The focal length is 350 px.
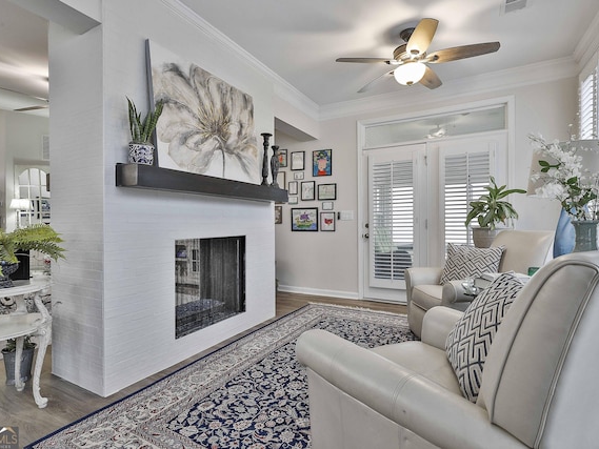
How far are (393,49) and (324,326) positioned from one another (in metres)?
2.75

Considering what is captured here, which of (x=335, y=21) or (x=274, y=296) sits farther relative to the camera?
(x=274, y=296)

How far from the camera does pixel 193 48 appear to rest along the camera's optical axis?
2.75m

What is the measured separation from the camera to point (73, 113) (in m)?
2.20

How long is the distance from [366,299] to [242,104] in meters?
2.97

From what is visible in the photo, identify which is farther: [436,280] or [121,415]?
[436,280]

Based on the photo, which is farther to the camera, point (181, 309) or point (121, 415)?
point (181, 309)

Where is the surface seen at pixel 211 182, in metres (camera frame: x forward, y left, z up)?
(2.68, 0.69, 0.33)

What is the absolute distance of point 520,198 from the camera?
3869mm

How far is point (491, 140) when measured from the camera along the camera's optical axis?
399cm

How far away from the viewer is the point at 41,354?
6.44ft

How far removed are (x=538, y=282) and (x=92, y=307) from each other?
7.45 ft

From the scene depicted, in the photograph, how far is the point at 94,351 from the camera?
82.1 inches

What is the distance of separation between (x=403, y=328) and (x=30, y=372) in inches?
117

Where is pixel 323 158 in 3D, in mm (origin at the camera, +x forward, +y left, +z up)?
(5002, -343, 954)

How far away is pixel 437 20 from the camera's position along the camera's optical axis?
2572 mm

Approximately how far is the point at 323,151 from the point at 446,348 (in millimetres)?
3887

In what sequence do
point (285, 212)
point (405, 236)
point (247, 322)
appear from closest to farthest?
point (247, 322) → point (405, 236) → point (285, 212)

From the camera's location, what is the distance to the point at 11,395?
6.60 feet

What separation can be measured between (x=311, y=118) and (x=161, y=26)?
260 cm

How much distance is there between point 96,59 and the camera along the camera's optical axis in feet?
6.87

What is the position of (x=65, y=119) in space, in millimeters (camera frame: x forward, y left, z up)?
(2230, 1538, 692)

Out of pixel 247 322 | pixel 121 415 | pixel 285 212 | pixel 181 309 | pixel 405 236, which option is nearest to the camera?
pixel 121 415
